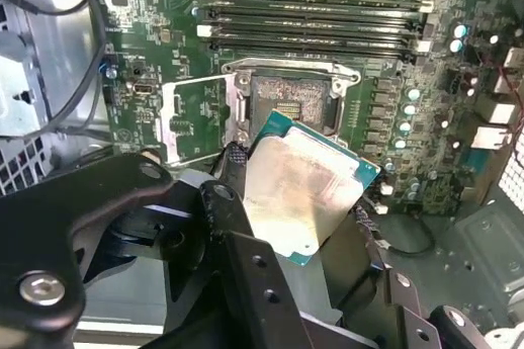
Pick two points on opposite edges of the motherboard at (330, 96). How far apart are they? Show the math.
Real size ≈ 29.9 cm
Endpoints: (104, 96), (509, 96)
Size in the image = 509 − 104 = 405 px
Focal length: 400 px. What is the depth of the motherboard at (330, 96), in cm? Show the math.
Distance = focal length × real size / size in the image = 400 × 29.9 / 405 = 29.5 cm
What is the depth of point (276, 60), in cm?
28.9
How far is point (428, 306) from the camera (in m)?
0.276
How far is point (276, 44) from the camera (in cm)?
28.2
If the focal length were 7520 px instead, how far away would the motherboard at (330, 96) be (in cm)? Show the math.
Distance = focal length × real size / size in the image = 7520 × 29.9 / 405 = 555.2 cm
